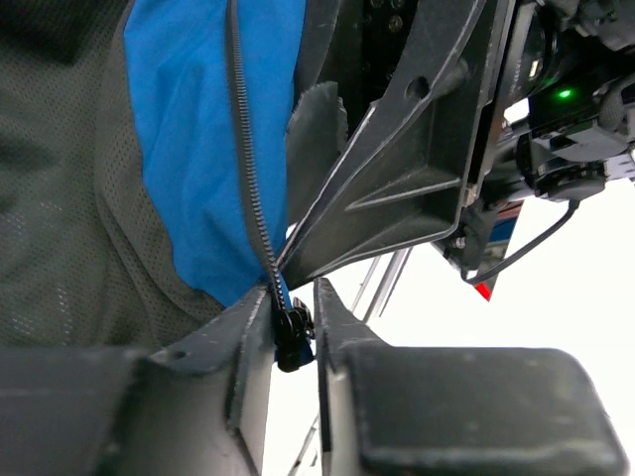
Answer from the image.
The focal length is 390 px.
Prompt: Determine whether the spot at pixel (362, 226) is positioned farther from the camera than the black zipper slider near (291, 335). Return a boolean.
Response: true

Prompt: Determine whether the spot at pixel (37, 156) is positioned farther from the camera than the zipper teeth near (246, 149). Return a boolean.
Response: true

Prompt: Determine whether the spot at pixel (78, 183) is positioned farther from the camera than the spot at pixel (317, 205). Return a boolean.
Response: true

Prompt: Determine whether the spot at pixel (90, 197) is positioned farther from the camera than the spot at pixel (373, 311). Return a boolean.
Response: false

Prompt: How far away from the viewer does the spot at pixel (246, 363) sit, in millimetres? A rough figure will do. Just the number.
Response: 76

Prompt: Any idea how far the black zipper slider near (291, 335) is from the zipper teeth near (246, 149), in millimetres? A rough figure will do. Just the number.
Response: 73

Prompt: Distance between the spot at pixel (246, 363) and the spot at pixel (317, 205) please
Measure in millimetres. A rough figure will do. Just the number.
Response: 70

